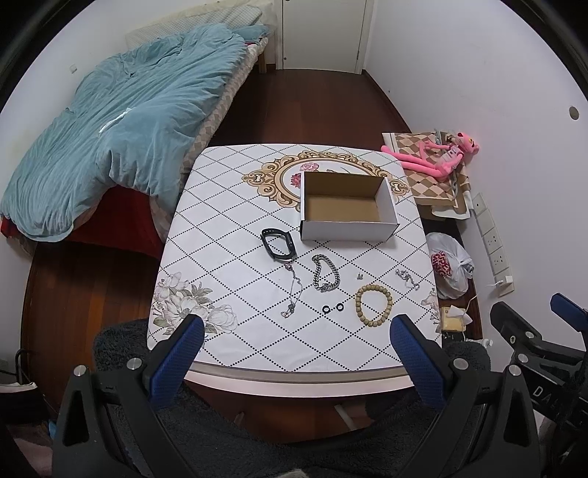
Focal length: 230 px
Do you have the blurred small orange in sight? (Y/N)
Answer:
N
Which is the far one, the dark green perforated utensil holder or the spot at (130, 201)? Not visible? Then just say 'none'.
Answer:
none
Locate the pink plush toy and estimate the distance from the camera (centimeters). Not visible? Then just say 'none'.
Answer:
(451, 164), 72.2 centimeters
The spot at (209, 384): less than 70 centimeters from camera? (Y/N)
Answer:
Y
Measure the straight-line distance from the blue duvet seen at (121, 121) to the spot at (287, 351). Not visible? Then just say 'none'.
Answer:
The Euclidean distance from the blue duvet seen at (121, 121) to the spot at (287, 351) measures 65.5 centimeters.
